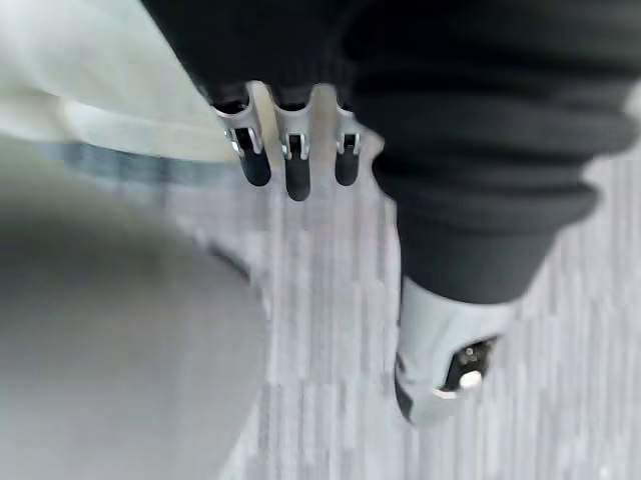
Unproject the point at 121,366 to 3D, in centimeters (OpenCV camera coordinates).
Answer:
(-8.3, 4.7, 12.1)

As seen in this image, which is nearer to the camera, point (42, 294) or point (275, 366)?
point (42, 294)

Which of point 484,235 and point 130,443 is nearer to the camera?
point 484,235

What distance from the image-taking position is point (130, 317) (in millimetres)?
135

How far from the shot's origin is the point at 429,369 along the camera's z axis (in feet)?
0.291

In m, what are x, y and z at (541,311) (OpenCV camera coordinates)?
(0.647, 0.194, 0.931)

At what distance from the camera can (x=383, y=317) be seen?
2.245 feet

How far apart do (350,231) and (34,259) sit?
553mm

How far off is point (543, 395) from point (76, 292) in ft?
3.889

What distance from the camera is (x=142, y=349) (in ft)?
0.446

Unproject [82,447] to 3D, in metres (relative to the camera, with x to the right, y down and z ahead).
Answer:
(-0.080, 0.065, 0.098)

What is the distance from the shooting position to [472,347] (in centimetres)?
8.0

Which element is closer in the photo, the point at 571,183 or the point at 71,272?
the point at 571,183

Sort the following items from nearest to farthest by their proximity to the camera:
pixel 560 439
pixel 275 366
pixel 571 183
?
pixel 571 183 → pixel 275 366 → pixel 560 439

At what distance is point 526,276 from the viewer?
65 millimetres

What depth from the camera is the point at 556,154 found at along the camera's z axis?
4.9 centimetres

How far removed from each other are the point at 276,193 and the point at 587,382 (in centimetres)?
123.1

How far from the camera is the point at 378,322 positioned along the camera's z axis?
680mm

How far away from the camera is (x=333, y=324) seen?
628 millimetres

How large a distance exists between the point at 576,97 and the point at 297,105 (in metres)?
0.126

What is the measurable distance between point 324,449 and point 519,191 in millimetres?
730

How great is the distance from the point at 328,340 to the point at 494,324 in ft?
1.906

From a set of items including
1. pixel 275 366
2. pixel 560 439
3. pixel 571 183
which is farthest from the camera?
pixel 560 439
